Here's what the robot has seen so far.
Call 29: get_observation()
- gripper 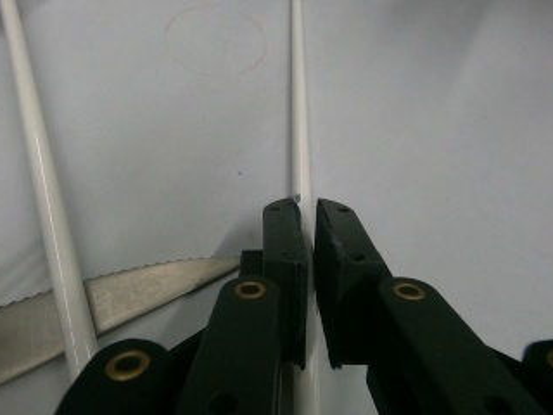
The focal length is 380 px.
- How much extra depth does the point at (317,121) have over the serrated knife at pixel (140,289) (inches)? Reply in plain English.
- Relative to the camera, the point at (317,121) is deeper than the serrated knife at pixel (140,289) by 1.3 inches.
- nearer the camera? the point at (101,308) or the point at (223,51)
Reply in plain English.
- In this photo, of the point at (101,308) and the point at (223,51), the one closer to the camera is the point at (101,308).
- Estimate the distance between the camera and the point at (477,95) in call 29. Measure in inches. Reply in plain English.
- From the lens, the point at (477,95) in call 29 is about 5.8 inches away.
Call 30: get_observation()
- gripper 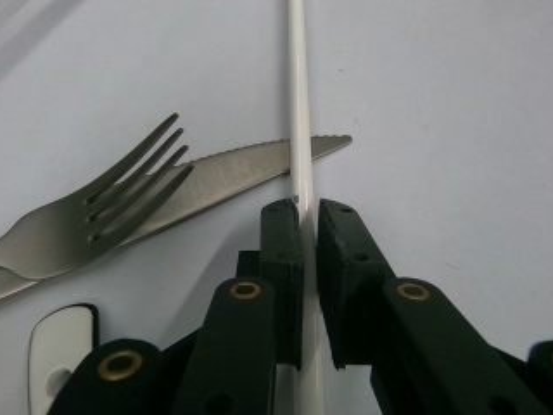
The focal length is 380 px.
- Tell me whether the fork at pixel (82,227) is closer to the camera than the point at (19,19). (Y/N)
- Y
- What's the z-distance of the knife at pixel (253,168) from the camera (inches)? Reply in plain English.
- From the look of it, the knife at pixel (253,168) is 4.6 inches from the camera.
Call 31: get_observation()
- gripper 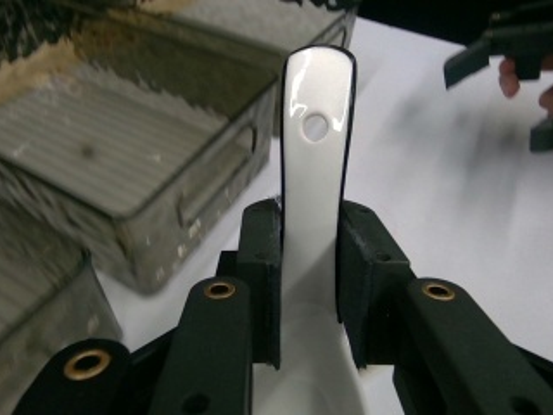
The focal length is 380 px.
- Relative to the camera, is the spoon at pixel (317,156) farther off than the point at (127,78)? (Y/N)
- N
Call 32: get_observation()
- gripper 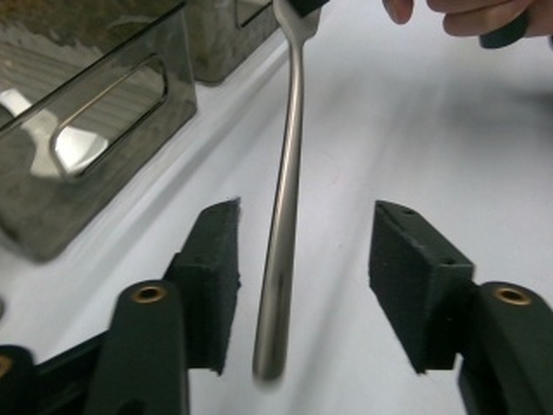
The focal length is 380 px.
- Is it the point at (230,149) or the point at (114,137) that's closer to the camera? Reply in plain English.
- In the depth comparison of the point at (230,149) and the point at (114,137), the closer one is the point at (114,137).
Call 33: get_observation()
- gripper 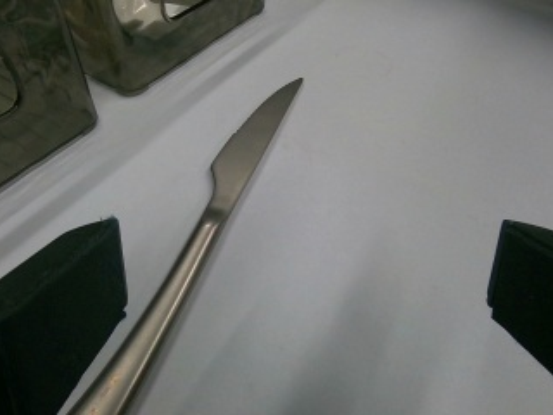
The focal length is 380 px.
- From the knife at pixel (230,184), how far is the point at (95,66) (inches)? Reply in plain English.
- A straight line from the knife at pixel (230,184) to the point at (95,66) would be 4.3 inches long.
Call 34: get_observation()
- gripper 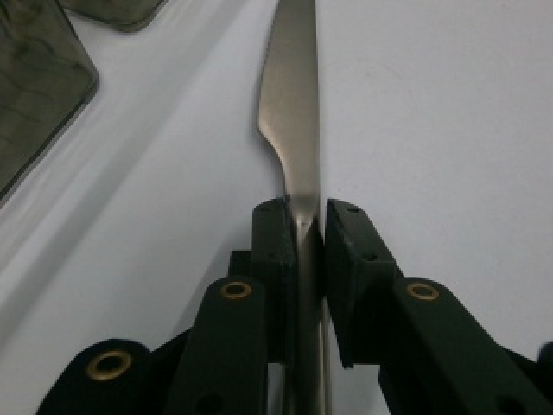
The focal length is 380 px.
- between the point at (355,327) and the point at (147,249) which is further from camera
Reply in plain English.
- Between the point at (355,327) and the point at (147,249), the greater distance from the camera belongs to the point at (147,249).
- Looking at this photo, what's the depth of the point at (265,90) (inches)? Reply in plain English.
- The camera sees the point at (265,90) at a depth of 4.8 inches.
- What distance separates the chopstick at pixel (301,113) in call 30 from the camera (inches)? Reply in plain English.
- The estimated depth of the chopstick at pixel (301,113) in call 30 from the camera is 4.9 inches.
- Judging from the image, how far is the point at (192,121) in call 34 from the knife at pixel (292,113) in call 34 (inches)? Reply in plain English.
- The point at (192,121) in call 34 and the knife at pixel (292,113) in call 34 are 1.5 inches apart.
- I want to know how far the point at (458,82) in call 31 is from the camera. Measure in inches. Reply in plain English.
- The camera is separated from the point at (458,82) in call 31 by 12.2 inches.
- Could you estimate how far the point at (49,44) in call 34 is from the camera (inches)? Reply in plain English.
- The scene depth at the point at (49,44) in call 34 is 4.4 inches.
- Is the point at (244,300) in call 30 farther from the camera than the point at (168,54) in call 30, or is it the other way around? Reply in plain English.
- Between the point at (244,300) in call 30 and the point at (168,54) in call 30, the more distant from the lens is the point at (168,54) in call 30.
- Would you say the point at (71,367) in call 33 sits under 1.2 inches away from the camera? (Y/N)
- N
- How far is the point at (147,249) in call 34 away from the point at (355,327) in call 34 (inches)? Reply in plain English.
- From the point at (147,249) in call 34 to the point at (355,327) in call 34 it is 2.7 inches.
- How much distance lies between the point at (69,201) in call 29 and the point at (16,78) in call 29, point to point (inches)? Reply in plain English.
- The vector from the point at (69,201) in call 29 to the point at (16,78) in call 29 has a length of 2.0 inches.
